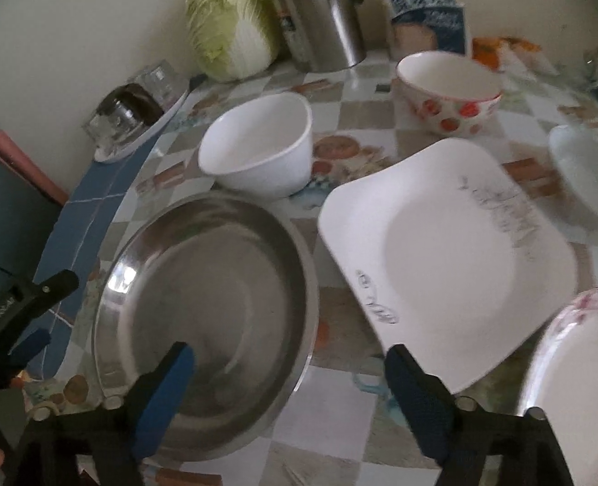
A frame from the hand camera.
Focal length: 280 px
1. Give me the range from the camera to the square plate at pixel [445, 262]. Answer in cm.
I'd say 18.9 cm.
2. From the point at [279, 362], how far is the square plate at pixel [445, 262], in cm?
My estimate is 14.5 cm.
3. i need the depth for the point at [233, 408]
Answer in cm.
I'd estimate 18.1 cm.
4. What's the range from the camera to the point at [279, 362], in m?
Depth: 0.192 m.
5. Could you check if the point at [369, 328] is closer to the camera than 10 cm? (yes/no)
no
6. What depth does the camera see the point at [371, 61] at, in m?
I'd say 0.377 m.
